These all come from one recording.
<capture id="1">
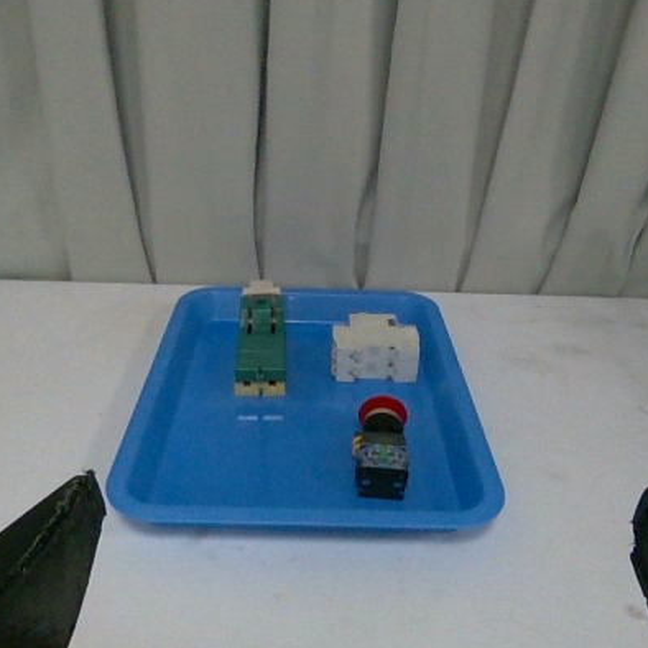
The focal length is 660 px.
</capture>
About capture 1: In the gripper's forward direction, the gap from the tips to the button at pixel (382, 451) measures twenty-nine centimetres.
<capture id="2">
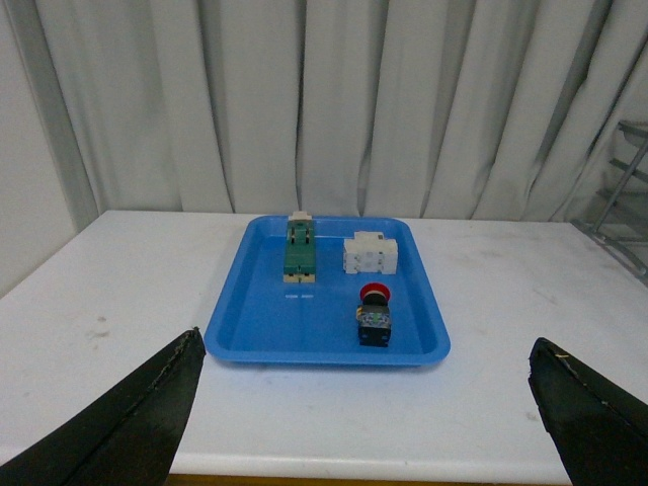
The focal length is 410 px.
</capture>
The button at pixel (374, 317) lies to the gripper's right.
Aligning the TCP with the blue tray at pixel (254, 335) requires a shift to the left.
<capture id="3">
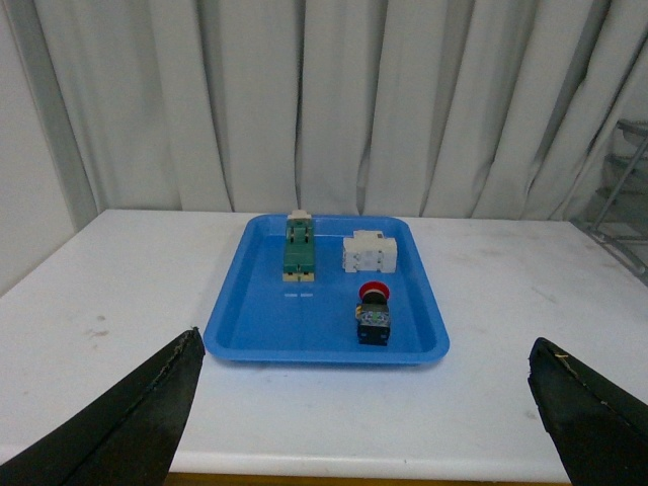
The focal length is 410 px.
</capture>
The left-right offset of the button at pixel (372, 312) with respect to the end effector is five centimetres to the right.
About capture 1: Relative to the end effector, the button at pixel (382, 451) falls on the right.
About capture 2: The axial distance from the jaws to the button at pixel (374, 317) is twenty-eight centimetres.
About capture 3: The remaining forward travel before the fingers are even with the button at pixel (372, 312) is twenty-nine centimetres.
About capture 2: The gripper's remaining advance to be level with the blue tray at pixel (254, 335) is twenty-nine centimetres.
